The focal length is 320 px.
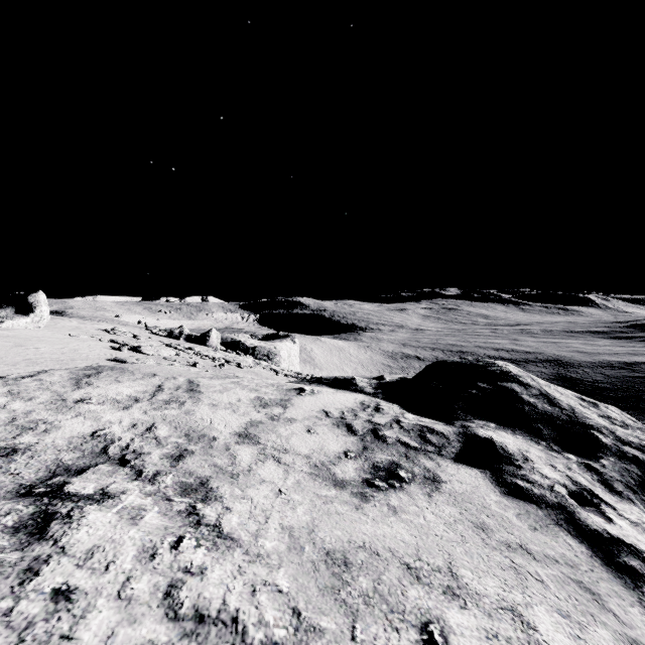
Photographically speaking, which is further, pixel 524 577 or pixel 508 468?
pixel 508 468

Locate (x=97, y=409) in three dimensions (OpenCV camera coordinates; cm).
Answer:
(-479, 185, 685)

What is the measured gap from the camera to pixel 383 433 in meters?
7.43

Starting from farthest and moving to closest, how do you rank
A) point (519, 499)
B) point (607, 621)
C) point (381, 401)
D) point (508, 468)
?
point (381, 401), point (508, 468), point (519, 499), point (607, 621)

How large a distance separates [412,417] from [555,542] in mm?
3904

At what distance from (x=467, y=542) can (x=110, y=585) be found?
14.3 ft

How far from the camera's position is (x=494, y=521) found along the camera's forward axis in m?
5.13

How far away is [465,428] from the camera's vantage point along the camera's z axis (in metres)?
8.03

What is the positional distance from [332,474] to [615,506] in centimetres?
536

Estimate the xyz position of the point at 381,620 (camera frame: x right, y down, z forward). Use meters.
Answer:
(0.59, 2.97, 3.21)

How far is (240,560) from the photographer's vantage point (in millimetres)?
3553

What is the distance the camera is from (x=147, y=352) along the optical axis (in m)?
19.9

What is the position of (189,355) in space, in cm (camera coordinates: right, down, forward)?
(-1056, 261, 2569)

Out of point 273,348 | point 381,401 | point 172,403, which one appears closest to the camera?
point 172,403

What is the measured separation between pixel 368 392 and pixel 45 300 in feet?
70.3

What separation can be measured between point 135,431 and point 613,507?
9048 millimetres

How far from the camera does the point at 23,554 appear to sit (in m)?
3.07

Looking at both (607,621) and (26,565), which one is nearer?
(26,565)

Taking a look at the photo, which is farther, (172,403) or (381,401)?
(381,401)

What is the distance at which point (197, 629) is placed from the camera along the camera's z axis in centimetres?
275

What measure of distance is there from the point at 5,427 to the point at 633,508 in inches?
455

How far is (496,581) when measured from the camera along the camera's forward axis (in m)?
3.98

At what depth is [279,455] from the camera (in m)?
6.12
